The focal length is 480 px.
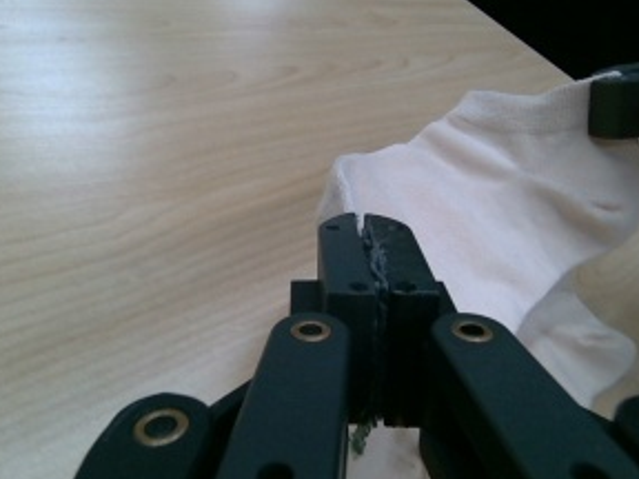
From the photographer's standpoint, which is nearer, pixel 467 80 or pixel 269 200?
pixel 269 200

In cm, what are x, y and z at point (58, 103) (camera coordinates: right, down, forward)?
(-13.1, -6.9, 23.9)

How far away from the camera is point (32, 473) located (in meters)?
0.13

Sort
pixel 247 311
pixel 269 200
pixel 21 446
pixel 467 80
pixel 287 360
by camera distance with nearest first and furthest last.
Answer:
1. pixel 287 360
2. pixel 21 446
3. pixel 247 311
4. pixel 269 200
5. pixel 467 80

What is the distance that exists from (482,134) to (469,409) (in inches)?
6.12

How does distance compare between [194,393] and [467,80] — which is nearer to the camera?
[194,393]

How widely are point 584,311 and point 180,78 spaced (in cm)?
26.4

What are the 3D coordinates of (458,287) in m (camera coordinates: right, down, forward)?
(0.048, 0.017, 0.168)

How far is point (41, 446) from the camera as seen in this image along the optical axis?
13.9 centimetres

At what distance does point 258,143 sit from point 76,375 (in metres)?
0.16

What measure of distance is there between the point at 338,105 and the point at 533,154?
16.3cm

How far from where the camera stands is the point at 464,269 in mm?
172

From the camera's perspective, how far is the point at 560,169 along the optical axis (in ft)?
0.63

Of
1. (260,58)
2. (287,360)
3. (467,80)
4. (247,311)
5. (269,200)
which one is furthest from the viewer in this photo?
(467,80)

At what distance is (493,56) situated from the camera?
489 mm

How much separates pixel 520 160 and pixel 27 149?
0.696ft

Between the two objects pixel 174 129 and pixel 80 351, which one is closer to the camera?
pixel 80 351

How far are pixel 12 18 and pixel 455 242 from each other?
0.28 metres

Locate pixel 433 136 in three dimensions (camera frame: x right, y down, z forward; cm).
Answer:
(4.6, -4.2, 19.7)

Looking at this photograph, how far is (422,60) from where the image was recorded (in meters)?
0.42

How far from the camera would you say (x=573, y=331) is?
244mm

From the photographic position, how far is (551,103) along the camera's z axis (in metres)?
0.19

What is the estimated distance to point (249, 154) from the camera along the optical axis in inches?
10.28
